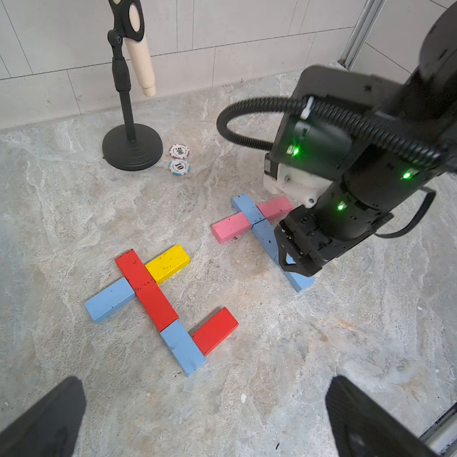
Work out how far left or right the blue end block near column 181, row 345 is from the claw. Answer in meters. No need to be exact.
Left 0.03 meters.
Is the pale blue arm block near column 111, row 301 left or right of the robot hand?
Left.
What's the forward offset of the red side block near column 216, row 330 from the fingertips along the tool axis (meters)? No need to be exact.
0.18 meters.
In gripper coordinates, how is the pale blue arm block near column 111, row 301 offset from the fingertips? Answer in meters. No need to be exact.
Left 0.13 meters, down 0.13 meters, forward 0.20 meters.
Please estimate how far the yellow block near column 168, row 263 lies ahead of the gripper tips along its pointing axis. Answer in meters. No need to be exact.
0.26 meters.
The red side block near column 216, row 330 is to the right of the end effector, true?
Yep.
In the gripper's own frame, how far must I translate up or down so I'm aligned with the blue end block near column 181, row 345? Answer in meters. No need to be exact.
Down 0.17 meters.
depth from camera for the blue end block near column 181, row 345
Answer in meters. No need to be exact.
0.32 meters.
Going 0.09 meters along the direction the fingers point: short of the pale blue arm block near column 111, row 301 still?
Yep.
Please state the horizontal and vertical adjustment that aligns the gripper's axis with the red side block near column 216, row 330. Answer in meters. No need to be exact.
Right 0.01 meters, down 0.16 meters.
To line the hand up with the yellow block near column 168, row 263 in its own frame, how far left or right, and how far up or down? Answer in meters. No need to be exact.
Left 0.06 meters, down 0.11 meters.
